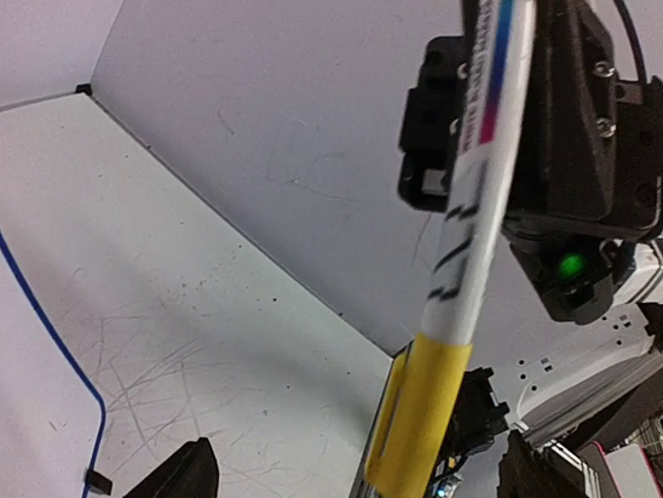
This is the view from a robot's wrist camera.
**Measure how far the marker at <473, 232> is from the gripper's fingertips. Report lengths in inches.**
About 2.6 inches.

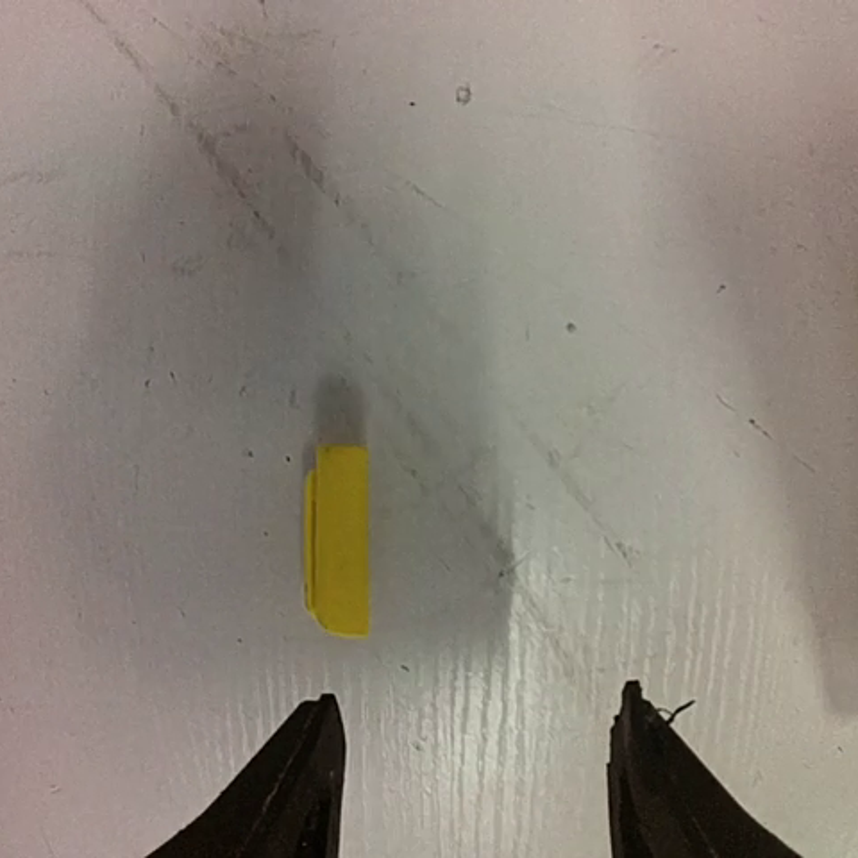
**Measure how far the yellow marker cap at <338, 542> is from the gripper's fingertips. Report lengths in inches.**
About 2.2 inches.

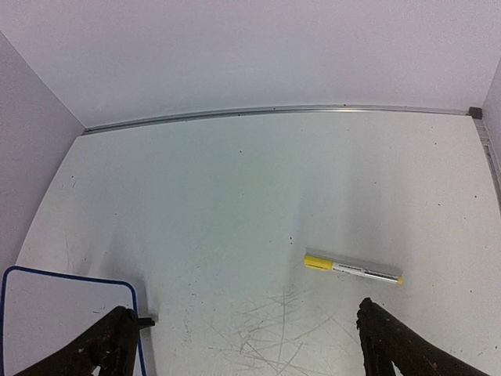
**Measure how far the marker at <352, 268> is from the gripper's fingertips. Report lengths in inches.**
About 11.4 inches.

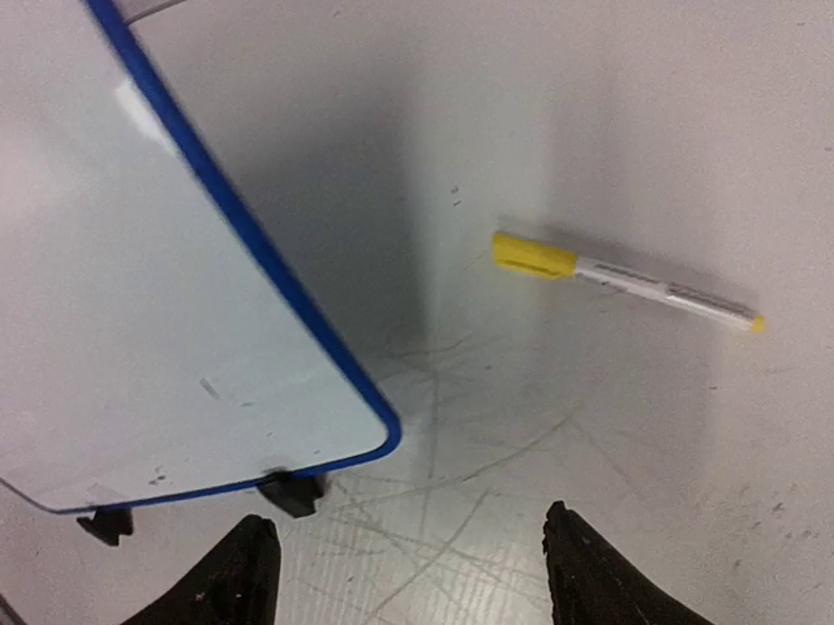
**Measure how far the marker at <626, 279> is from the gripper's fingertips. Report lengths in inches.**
About 6.2 inches.

